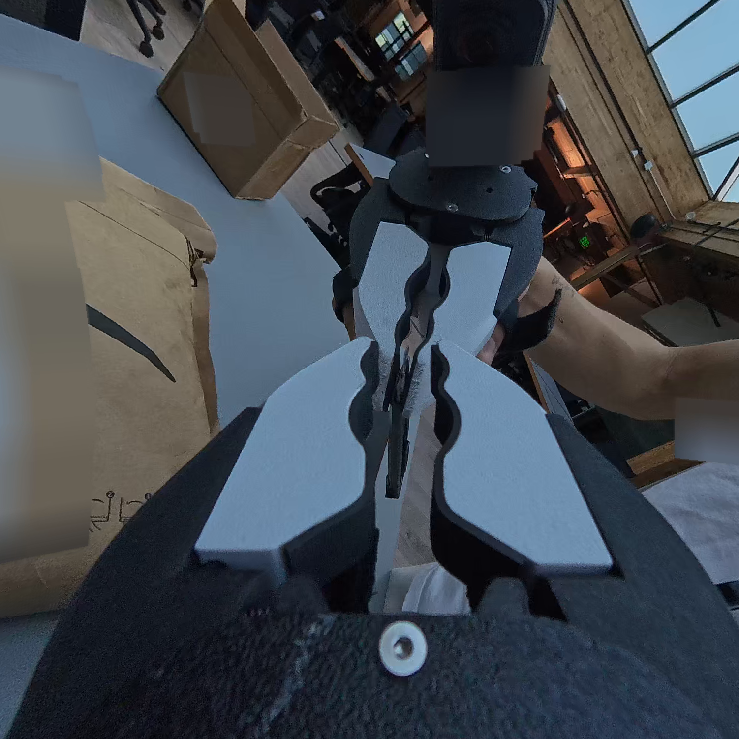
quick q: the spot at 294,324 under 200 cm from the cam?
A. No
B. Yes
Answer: B
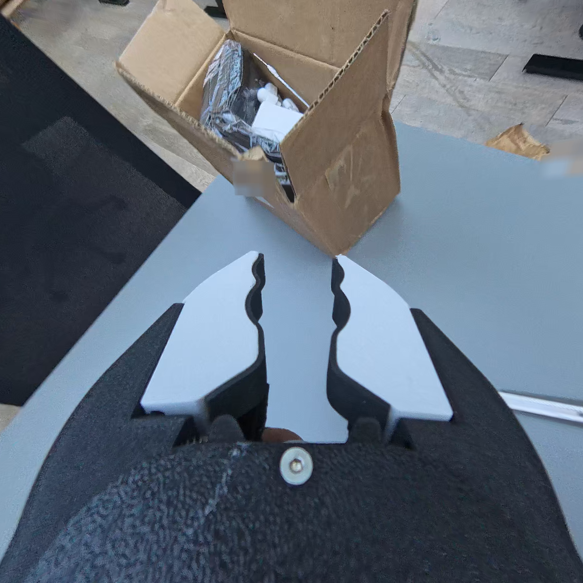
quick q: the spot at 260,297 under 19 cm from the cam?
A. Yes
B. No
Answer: A
